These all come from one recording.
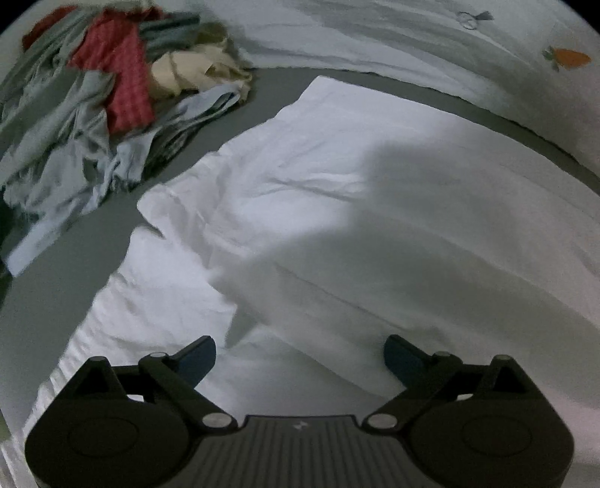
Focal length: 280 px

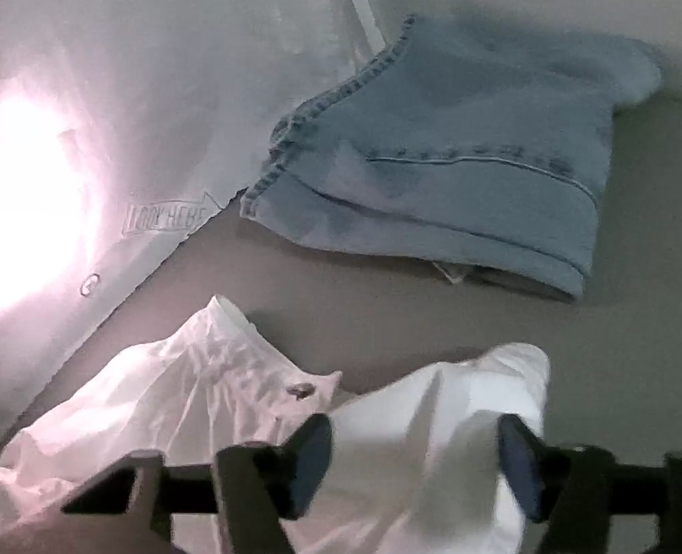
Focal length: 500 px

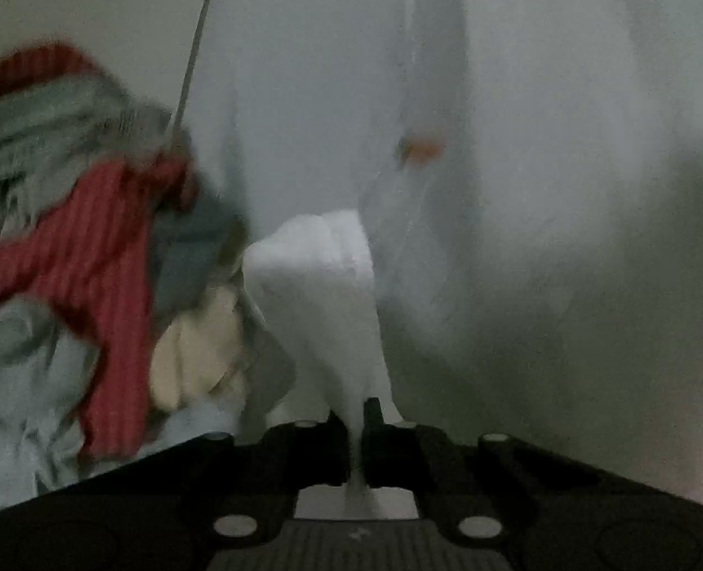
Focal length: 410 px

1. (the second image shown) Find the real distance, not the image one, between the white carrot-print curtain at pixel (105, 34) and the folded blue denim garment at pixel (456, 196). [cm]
38.7 centimetres.
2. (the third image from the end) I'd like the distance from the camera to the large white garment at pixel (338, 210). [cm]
19.3 centimetres.
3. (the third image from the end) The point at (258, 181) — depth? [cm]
22.7 centimetres.
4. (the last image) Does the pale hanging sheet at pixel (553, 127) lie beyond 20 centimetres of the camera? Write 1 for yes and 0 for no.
1
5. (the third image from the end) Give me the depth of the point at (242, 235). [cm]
19.6 centimetres.
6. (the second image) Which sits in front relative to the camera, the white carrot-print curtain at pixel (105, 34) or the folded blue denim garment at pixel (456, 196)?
The folded blue denim garment.
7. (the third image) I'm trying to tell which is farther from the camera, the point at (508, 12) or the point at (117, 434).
The point at (508, 12).
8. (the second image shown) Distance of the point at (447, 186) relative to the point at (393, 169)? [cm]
5.9 centimetres.
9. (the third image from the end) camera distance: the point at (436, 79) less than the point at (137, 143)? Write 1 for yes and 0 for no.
0
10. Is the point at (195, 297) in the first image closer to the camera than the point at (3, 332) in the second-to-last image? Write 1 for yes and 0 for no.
1
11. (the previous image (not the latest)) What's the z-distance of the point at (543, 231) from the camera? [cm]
28.0 centimetres.
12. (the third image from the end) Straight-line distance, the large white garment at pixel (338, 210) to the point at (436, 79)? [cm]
33.4 centimetres.
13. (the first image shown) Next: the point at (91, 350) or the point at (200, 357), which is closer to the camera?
The point at (200, 357).
